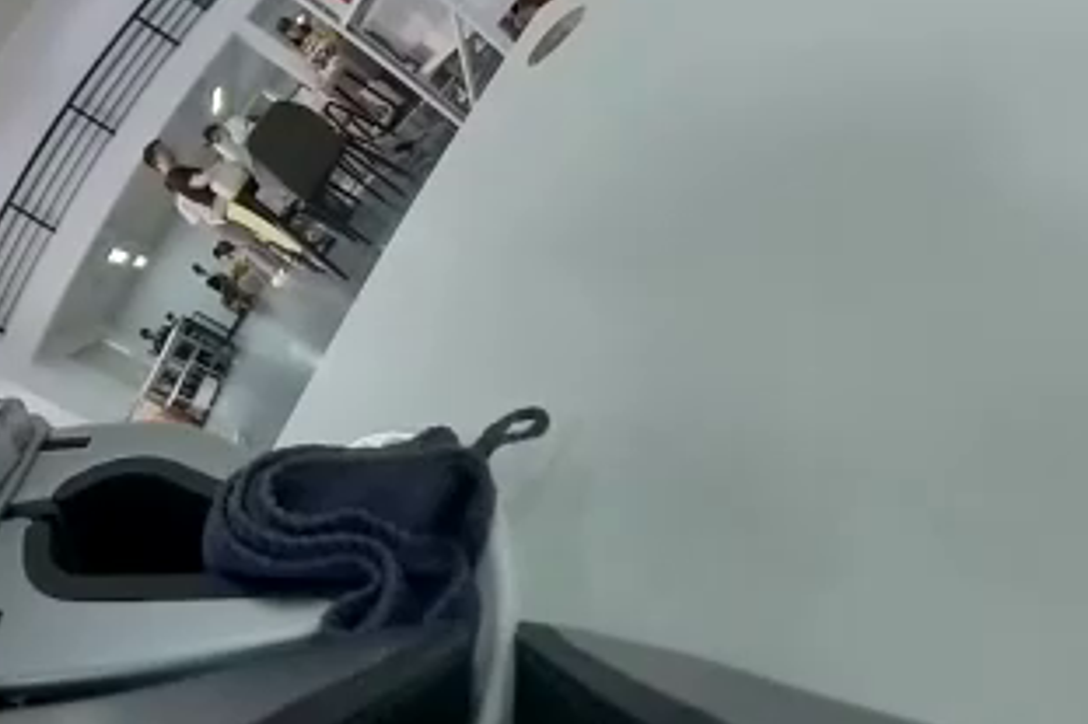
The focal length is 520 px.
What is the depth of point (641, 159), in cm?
20.3
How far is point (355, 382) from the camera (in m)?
0.336
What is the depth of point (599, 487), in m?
0.143
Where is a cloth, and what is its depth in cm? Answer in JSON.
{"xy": [383, 533], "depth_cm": 11.7}
